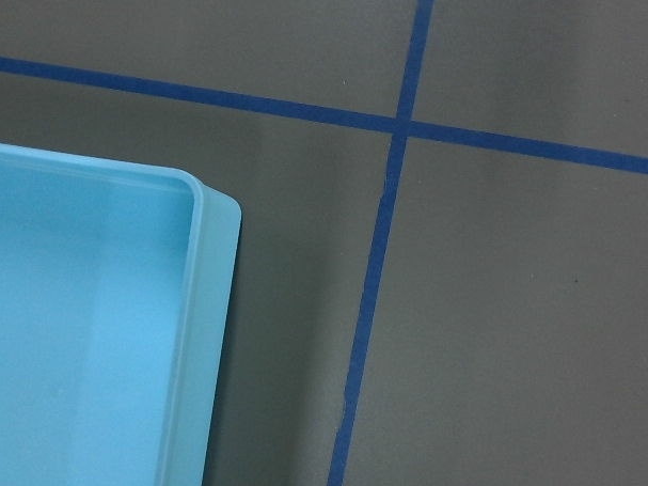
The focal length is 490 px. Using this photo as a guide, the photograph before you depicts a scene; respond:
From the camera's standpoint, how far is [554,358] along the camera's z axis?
12.83 inches

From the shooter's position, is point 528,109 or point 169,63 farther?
point 169,63

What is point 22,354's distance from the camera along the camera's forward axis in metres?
0.36

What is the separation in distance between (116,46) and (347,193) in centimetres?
19.3

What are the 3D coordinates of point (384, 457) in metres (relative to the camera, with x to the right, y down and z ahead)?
(0.042, 0.147, 0.339)

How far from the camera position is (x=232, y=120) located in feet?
1.11

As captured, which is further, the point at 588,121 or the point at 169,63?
the point at 169,63

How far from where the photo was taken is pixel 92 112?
0.35 metres

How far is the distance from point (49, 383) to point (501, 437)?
1.049 ft

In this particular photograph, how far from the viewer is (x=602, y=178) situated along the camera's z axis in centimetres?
31.8

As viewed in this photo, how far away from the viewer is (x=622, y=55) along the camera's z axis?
1.031 ft

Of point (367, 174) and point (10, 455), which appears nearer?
point (367, 174)

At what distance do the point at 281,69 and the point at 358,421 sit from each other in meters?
0.25

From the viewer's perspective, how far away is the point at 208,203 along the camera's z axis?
247 millimetres

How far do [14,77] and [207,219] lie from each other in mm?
222

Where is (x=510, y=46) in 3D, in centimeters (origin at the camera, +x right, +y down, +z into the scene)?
(12.2, -12.9, 32.0)

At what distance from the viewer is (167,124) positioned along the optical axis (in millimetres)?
344

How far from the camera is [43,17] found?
34.9cm

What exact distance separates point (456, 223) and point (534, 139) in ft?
0.24

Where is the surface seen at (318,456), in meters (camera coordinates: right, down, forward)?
(-0.004, 0.148, 0.343)

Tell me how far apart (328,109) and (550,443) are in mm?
268
